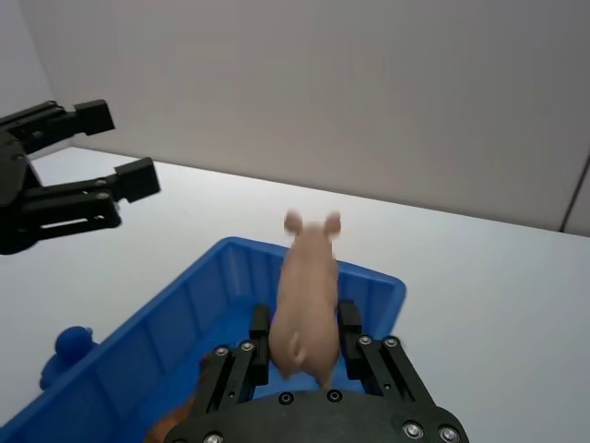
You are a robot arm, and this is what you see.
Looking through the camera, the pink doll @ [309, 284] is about 16.3 centimetres away.
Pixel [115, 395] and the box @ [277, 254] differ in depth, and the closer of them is pixel [115, 395].
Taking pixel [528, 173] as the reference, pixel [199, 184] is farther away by 17.4 centimetres.
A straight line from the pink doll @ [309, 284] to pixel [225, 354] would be 4.8 centimetres long.
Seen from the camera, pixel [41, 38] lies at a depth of 70.3 centimetres.
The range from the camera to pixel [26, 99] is 73.9 centimetres.
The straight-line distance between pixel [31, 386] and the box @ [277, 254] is 24.3 centimetres.
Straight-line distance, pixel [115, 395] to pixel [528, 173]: 50.0 centimetres.
